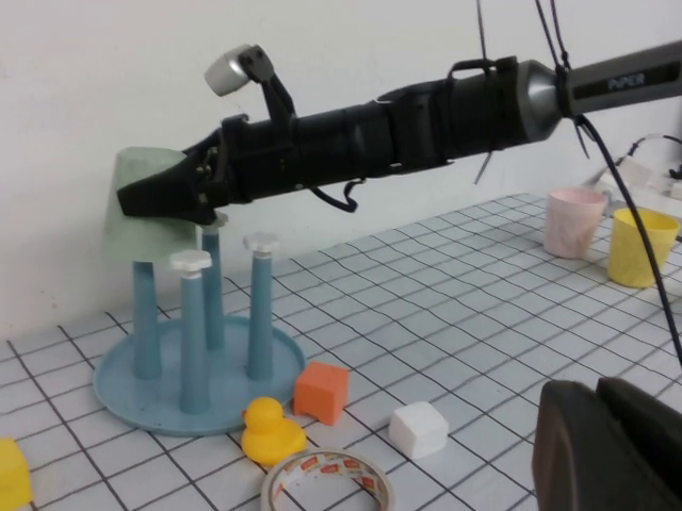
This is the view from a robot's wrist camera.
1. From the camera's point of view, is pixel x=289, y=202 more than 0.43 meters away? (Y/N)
Y
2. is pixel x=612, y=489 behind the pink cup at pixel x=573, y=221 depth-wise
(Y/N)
N
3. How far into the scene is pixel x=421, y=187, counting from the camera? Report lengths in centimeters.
104.9 centimeters
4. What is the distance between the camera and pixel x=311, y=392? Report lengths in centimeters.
56.2 centimeters
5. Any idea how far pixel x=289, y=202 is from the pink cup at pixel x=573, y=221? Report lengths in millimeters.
425 millimeters
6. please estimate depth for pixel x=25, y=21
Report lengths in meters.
0.567 meters
